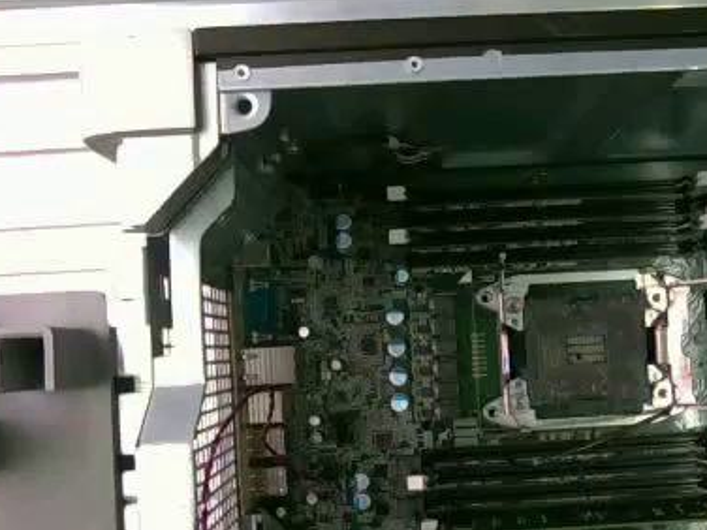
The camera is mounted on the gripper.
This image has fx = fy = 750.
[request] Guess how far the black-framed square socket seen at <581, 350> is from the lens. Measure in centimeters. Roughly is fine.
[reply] 35
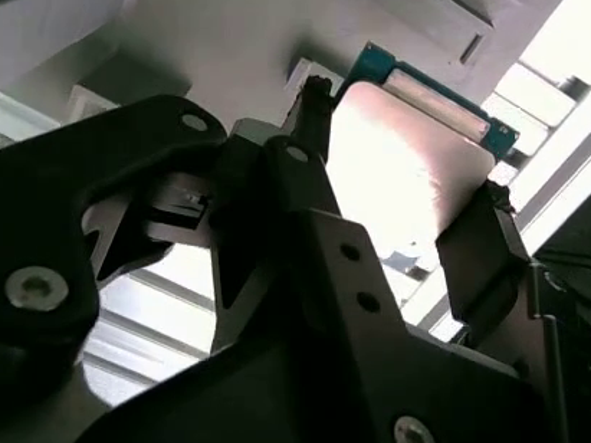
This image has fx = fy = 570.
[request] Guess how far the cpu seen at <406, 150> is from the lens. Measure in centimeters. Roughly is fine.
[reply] 14
